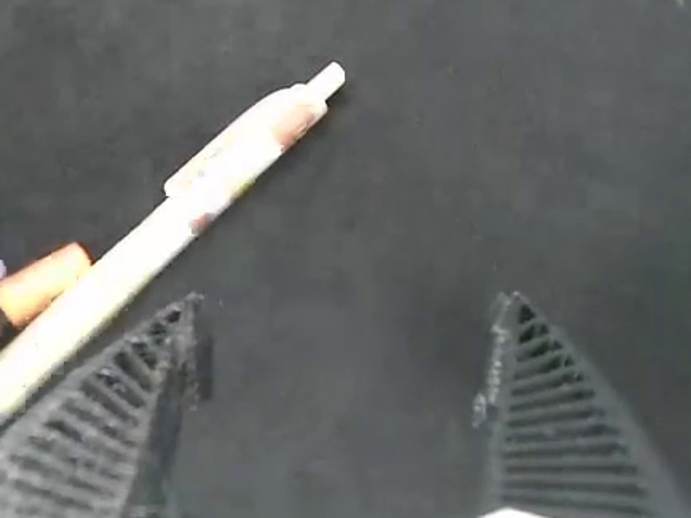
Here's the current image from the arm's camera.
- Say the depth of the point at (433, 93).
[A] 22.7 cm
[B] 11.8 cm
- A
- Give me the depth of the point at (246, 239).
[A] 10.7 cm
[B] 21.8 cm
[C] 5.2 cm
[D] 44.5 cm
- B
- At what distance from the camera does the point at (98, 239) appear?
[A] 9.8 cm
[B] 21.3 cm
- B
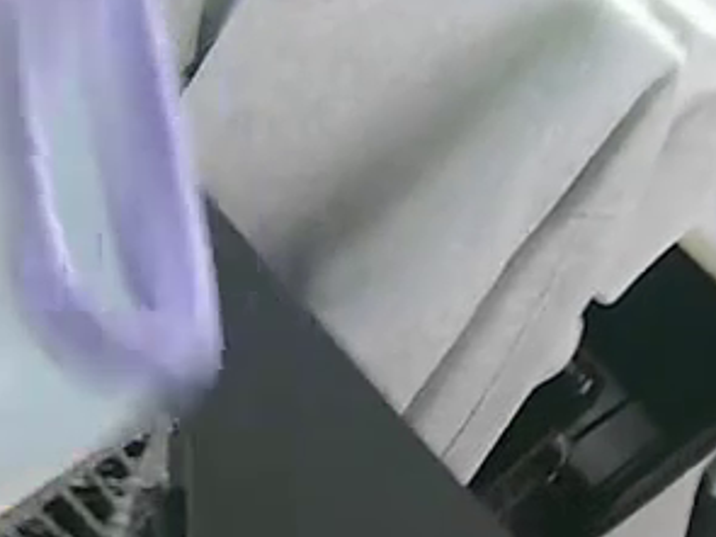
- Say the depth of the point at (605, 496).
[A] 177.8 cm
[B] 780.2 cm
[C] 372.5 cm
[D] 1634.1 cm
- A
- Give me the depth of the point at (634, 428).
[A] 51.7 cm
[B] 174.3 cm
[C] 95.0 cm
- B
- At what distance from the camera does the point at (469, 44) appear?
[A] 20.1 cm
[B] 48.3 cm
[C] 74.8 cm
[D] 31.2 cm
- C
